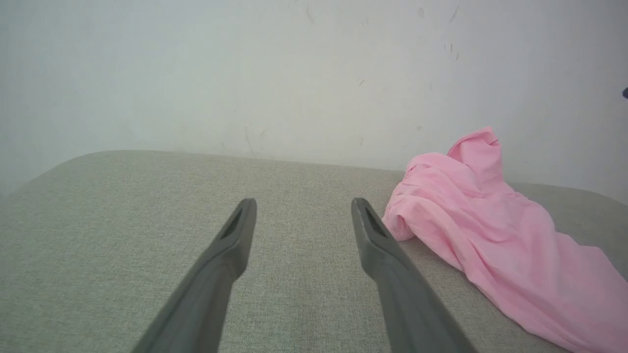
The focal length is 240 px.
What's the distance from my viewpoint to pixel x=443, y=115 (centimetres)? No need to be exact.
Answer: 53 centimetres
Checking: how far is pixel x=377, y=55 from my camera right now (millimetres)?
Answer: 467 millimetres
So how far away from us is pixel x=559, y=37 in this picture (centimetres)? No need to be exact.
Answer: 44 centimetres
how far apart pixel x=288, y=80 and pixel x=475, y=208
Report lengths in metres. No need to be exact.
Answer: 0.41 metres
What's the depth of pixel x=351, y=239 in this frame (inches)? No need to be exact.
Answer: 10 inches
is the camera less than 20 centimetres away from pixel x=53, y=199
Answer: no
